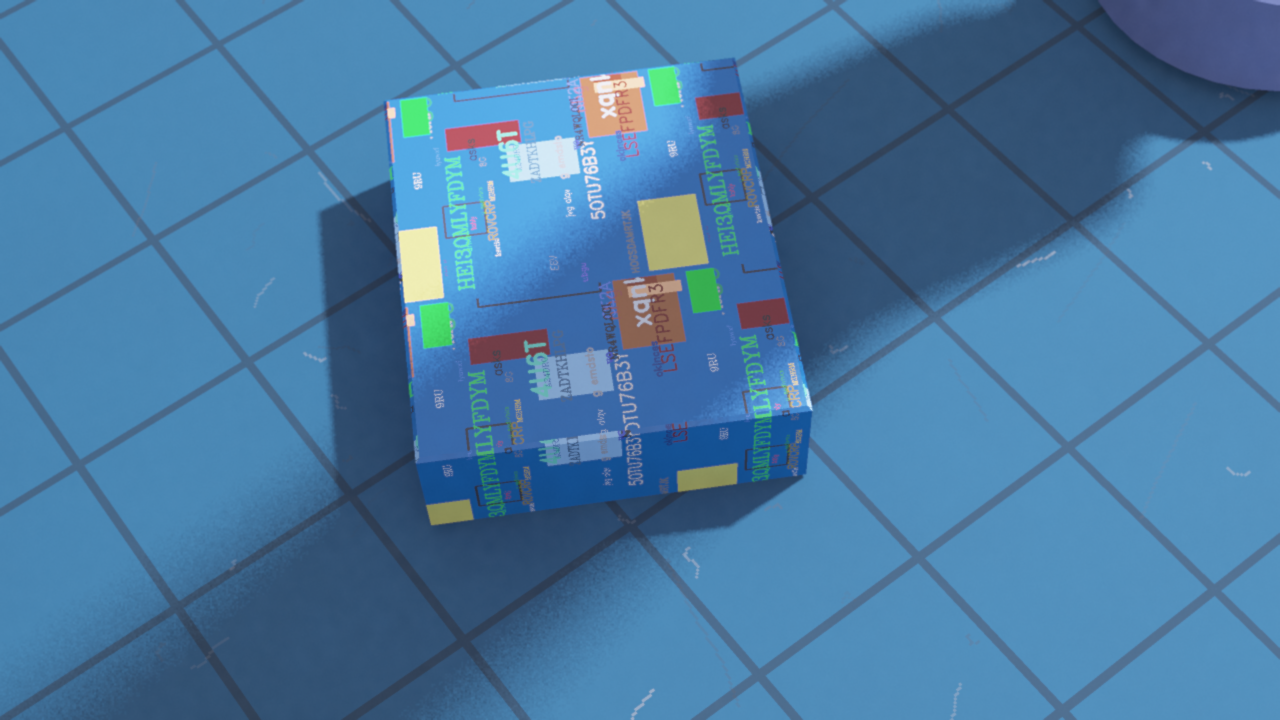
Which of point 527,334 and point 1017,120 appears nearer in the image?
point 527,334

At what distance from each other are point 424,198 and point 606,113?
42mm

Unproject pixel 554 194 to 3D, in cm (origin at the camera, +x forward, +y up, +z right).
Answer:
(39.2, 3.3, -1.7)

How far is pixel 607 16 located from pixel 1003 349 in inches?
4.92

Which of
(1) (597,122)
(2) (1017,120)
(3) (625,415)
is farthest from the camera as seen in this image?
(2) (1017,120)

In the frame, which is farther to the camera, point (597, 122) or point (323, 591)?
point (597, 122)

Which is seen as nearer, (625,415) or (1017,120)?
(625,415)

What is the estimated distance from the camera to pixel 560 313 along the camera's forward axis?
0.377m

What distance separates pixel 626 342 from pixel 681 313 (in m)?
0.012

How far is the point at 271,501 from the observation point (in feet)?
1.267

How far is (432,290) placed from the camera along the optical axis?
38.0cm

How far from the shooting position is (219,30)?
0.453 meters

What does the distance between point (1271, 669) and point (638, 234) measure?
0.146m

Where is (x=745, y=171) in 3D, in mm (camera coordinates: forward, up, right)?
(394, 38, 21)

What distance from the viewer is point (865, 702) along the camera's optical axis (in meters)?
0.360

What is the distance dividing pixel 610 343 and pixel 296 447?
0.070 m

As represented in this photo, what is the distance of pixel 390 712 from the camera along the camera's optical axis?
362mm

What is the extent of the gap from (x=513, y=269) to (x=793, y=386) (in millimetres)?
61

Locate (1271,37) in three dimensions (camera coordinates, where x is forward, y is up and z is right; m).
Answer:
(0.417, 0.069, 0.136)

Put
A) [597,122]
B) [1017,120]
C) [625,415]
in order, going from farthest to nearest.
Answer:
[1017,120] → [597,122] → [625,415]

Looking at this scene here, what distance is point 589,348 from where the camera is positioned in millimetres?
372

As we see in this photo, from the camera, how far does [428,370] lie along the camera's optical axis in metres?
0.370

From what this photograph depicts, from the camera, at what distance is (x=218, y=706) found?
14.29 inches
